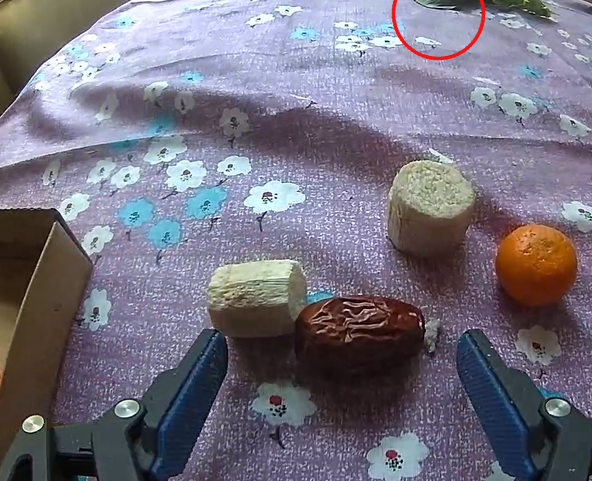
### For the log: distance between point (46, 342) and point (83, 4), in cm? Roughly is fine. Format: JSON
{"estimate_cm": 160}

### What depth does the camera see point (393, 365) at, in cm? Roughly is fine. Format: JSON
{"estimate_cm": 12}

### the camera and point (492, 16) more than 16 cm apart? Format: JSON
{"estimate": true}

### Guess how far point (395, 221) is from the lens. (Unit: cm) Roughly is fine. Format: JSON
{"estimate_cm": 14}

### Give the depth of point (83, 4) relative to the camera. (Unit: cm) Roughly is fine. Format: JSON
{"estimate_cm": 107}

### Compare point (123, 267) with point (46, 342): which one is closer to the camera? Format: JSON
{"estimate": "point (46, 342)"}

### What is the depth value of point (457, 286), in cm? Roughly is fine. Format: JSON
{"estimate_cm": 14}

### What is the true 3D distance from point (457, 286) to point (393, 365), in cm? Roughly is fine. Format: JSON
{"estimate_cm": 4}

